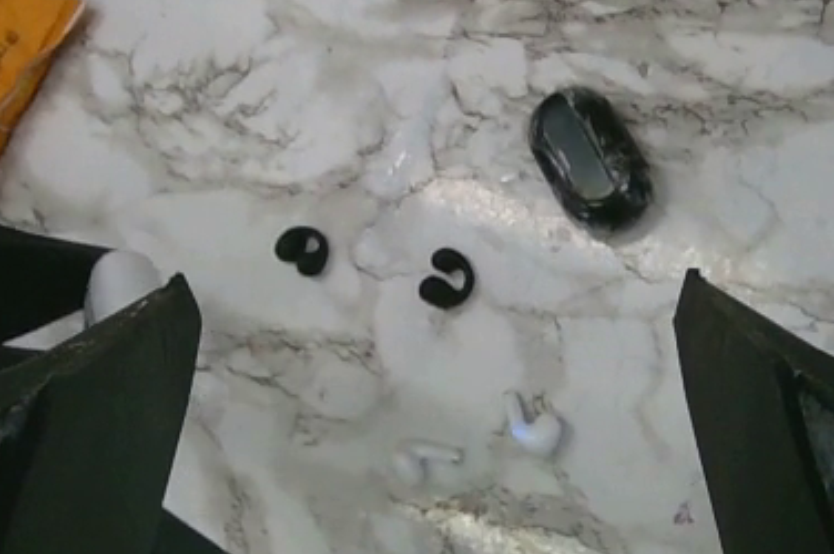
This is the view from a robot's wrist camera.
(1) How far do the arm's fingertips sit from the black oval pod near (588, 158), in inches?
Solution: Roughly 8.5 in
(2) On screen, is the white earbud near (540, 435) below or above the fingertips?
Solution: Below
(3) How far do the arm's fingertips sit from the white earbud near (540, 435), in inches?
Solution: Roughly 8.5 in
